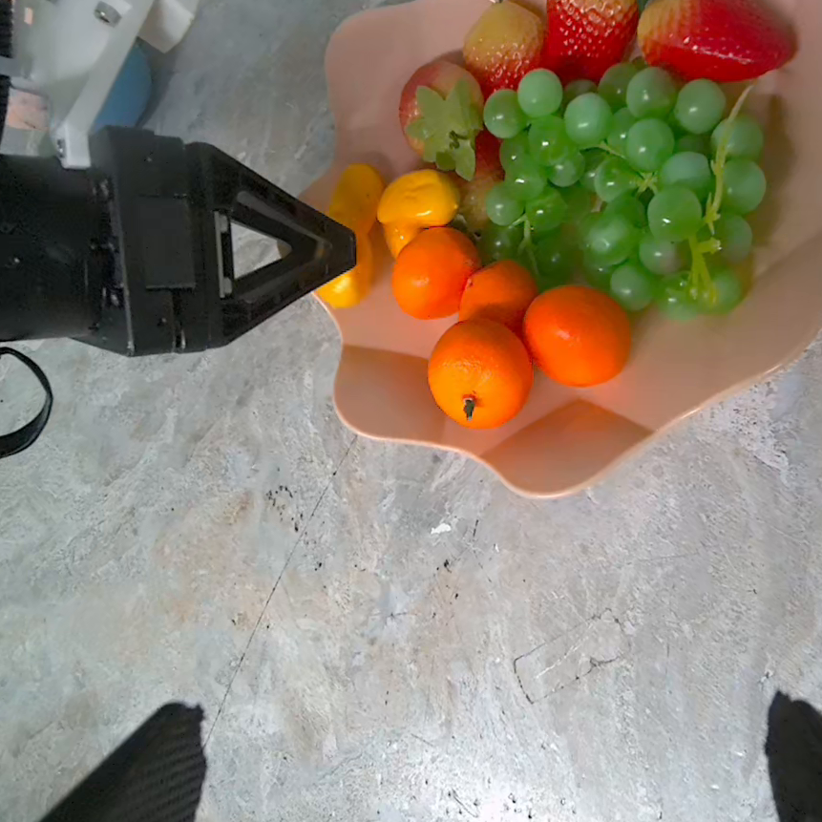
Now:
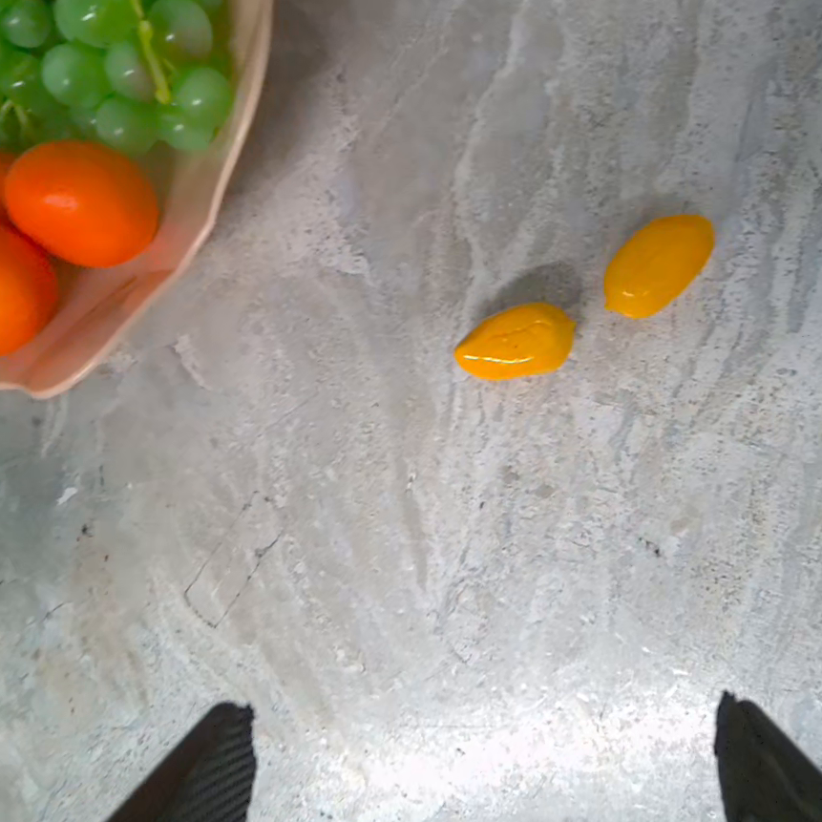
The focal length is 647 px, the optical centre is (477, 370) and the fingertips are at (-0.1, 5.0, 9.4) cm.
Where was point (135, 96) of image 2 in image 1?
[654, 270]
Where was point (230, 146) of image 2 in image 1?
[733, 343]
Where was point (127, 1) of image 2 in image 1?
[703, 215]
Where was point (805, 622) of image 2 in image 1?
out of view
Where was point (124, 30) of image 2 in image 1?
[688, 234]
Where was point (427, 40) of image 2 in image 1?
out of view
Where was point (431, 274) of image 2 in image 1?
out of view
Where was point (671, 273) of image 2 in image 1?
out of view
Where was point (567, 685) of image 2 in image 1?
out of view
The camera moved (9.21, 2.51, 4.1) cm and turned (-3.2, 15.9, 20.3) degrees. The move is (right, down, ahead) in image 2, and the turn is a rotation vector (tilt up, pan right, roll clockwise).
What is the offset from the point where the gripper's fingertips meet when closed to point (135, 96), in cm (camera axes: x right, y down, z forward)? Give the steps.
Match in image 1: (654, 270)
Lens distortion: small
Corrected for the turn = (654, 270) rotated by (3.2, -15.9, -20.3) degrees = (424, 213)
Shift in x = 424 - 135 = 289 px
Pixels from centre = 424 - 477 = -53 px
Depth = (focal length · move right - pixels from centre · move ahead) / shift = (647 · 9.21 - (-53) · 4.1) / 289 = (5958.87 - (-217.3)) / 289 = 6176.17 / 289 = 21.4 cm
Right of the camera ≈ -11.4 cm
Down from the camera ≈ -8.5 cm
From the fingertips = (right, down, depth) - fingertips = (-11.4, -8.5, 21.4) - (-0.1, 5.0, 9.4) = (-11.3, -13.5, 12.0) cm
Would the fingertips close on that exact spot? no
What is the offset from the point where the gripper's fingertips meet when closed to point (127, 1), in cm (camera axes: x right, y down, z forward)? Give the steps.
Match in image 1: (703, 215)
Lens distortion: small
Corrected for the turn = (703, 215) rotated by (3.2, -15.9, -20.3) degrees = (450, 148)
Shift in x = 450 - 127 = 323 px
Pixels from centre = 450 - 477 = -27 px
Depth = (focal length · move right - pixels from centre · move ahead) / shift = (647 · 9.21 - (-27) · 4.1) / 323 = (5958.87 - (-110.7)) / 323 = 6069.57 / 323 = 18.8 cm
Right of the camera ≈ -10.2 cm
Down from the camera ≈ -10.1 cm
From the fingertips = (right, down, depth) - fingertips = (-10.2, -10.1, 18.8) - (-0.1, 5.0, 9.4) = (-10.1, -15.1, 9.4) cm
Would the fingertips close on that exact spot? no
